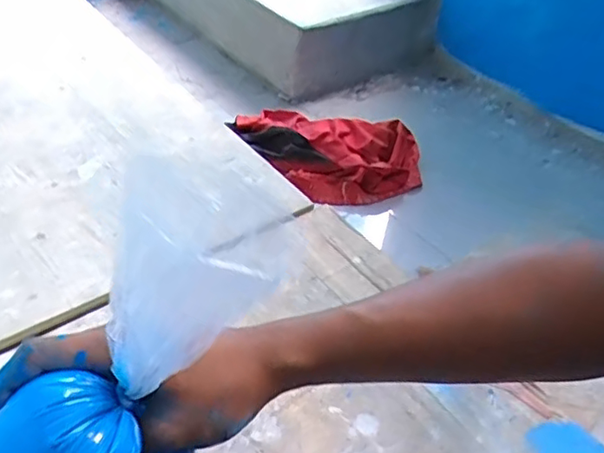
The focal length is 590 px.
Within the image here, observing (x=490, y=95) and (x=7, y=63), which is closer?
(x=7, y=63)

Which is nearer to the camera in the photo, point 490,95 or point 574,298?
point 574,298

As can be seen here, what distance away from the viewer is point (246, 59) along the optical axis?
57.14 inches

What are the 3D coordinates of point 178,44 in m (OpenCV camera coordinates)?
(-0.308, -0.453, 1.473)

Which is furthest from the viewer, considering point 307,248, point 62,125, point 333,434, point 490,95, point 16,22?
point 490,95

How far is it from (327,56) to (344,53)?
0.130ft

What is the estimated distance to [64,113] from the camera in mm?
1051

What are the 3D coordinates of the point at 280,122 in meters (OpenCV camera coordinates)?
(-0.041, -0.199, 1.137)

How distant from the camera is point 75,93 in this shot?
3.580 feet

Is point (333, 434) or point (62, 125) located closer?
point (333, 434)

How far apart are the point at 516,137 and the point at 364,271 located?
60.3 centimetres

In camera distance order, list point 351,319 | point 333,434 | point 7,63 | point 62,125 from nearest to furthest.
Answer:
point 351,319
point 333,434
point 62,125
point 7,63

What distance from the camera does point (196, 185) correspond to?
36.34 inches

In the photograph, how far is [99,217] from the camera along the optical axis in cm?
86.6

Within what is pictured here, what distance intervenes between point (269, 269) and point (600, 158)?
78.5 cm

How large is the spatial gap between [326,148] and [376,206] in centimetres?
14.3

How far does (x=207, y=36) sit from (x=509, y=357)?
1329 mm

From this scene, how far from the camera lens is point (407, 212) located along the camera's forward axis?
107.5 cm

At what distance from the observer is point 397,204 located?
3.680ft

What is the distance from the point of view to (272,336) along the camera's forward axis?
350 millimetres

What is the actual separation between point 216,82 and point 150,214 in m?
0.57

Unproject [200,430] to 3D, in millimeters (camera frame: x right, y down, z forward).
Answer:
(-56, 112, 326)

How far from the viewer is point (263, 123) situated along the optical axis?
1.15m
